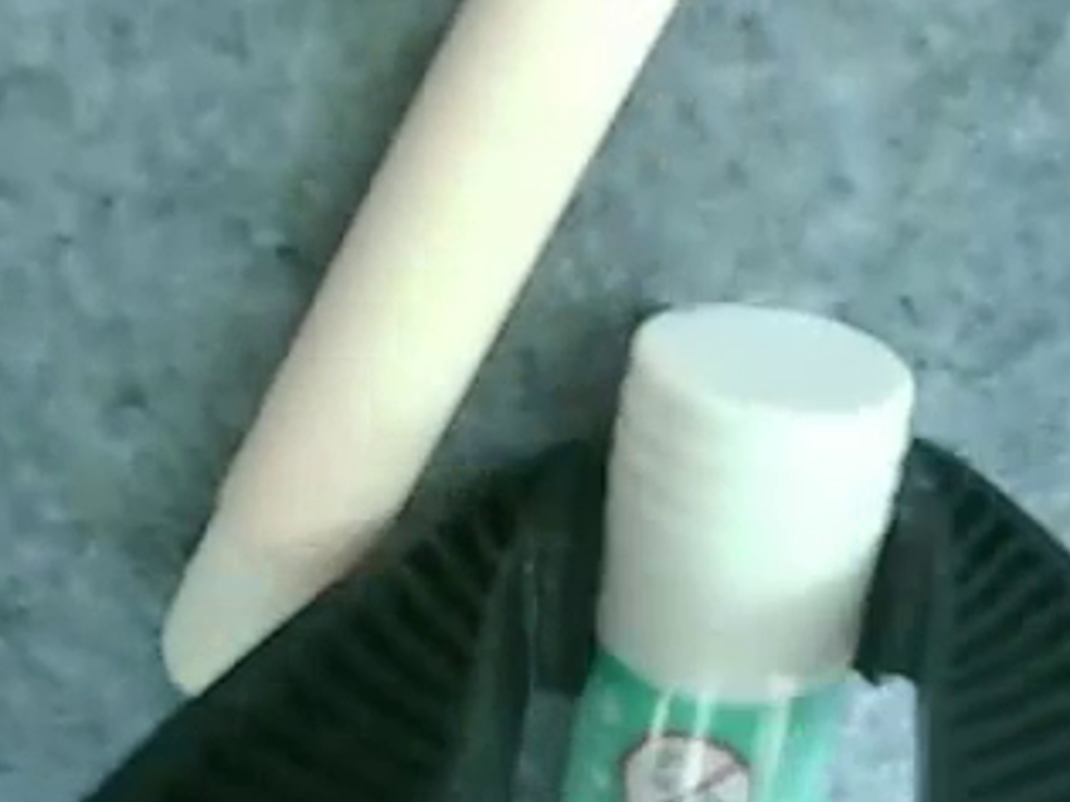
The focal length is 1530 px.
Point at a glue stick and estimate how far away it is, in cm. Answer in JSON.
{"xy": [759, 433], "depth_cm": 9.7}
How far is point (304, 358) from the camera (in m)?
0.107
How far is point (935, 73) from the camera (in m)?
0.104
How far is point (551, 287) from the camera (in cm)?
10.9
